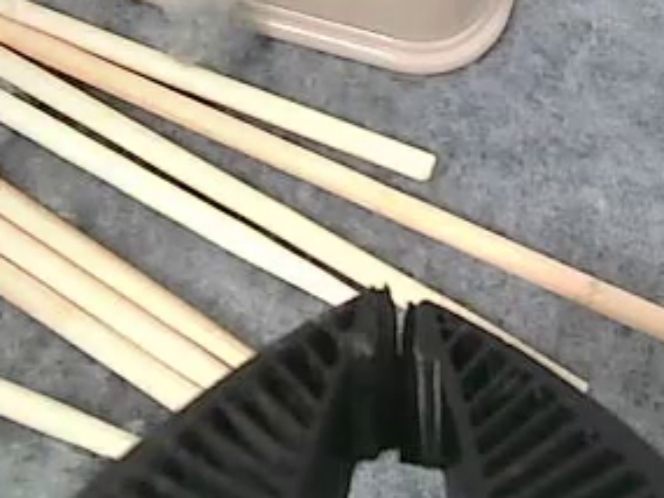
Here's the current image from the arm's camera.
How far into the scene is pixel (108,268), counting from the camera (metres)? approximately 0.19 m
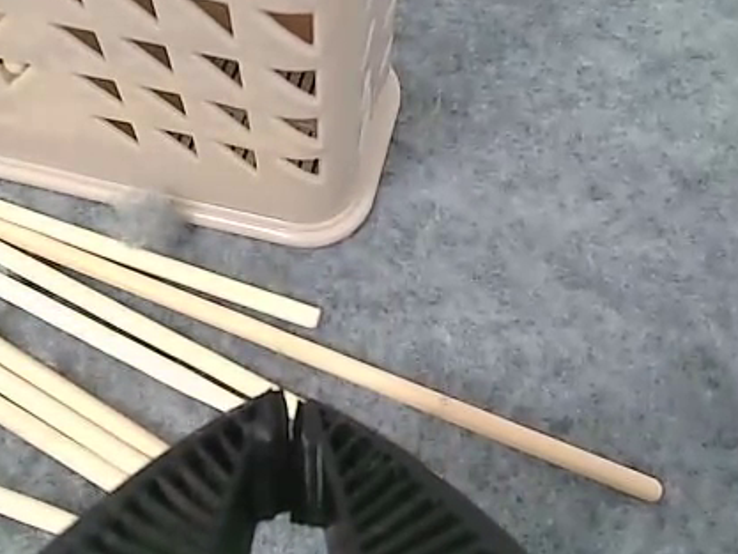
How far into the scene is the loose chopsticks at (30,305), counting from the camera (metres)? approximately 0.20 m
